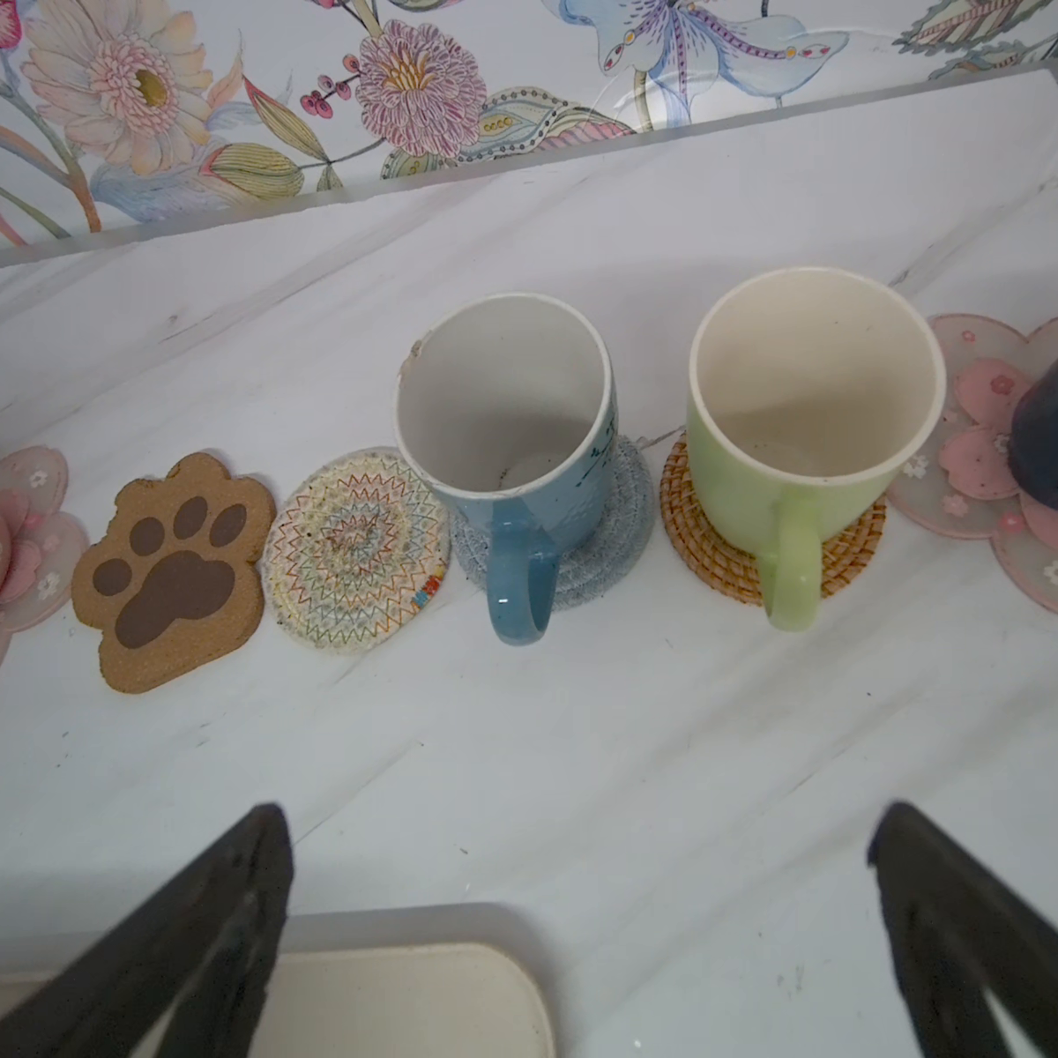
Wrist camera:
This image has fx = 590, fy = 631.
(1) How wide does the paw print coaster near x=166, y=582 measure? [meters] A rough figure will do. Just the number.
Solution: 0.11
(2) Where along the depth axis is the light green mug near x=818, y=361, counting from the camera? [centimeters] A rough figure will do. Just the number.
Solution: 24
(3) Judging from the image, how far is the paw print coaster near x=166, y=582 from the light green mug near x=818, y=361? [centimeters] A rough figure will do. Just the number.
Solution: 35
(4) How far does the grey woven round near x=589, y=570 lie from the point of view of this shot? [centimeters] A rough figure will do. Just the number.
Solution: 29
